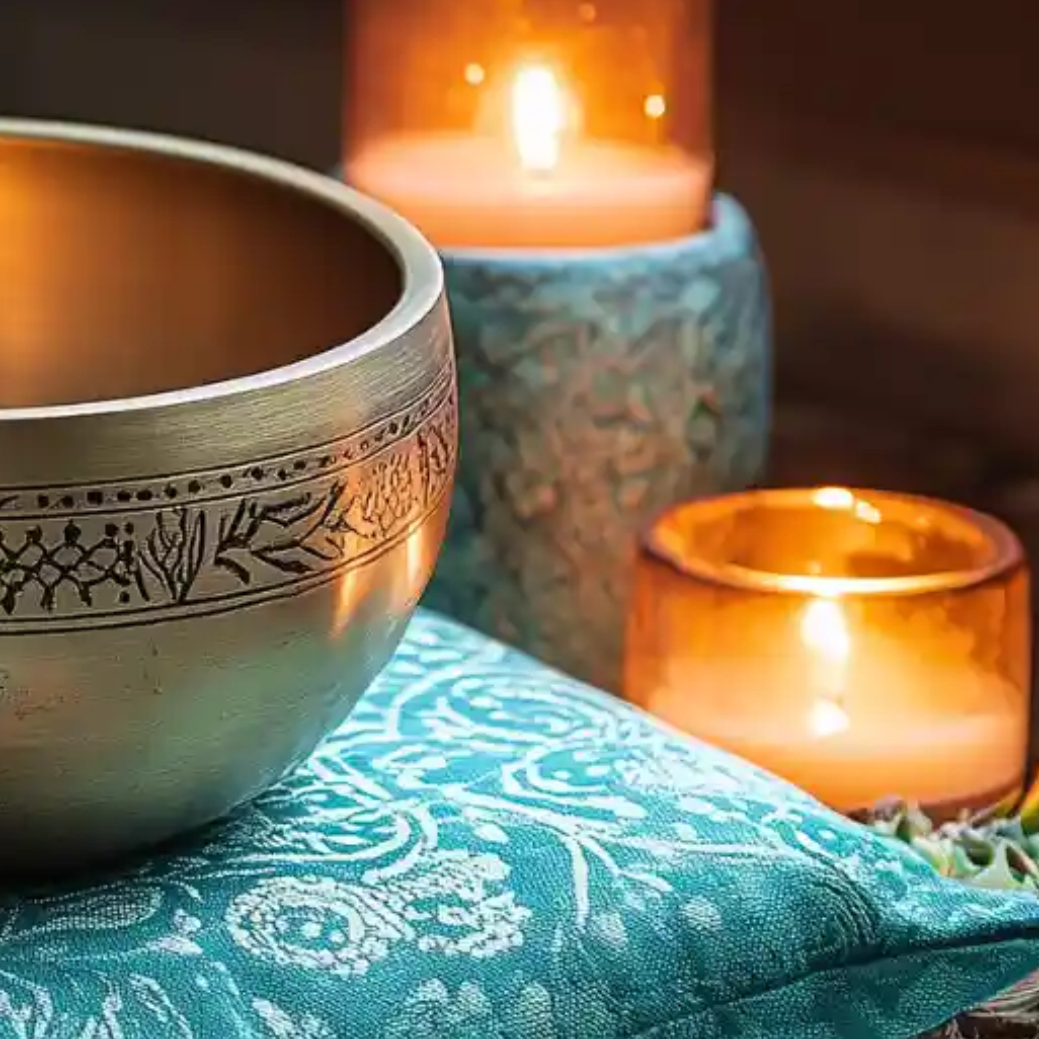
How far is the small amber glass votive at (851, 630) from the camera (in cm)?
89.9
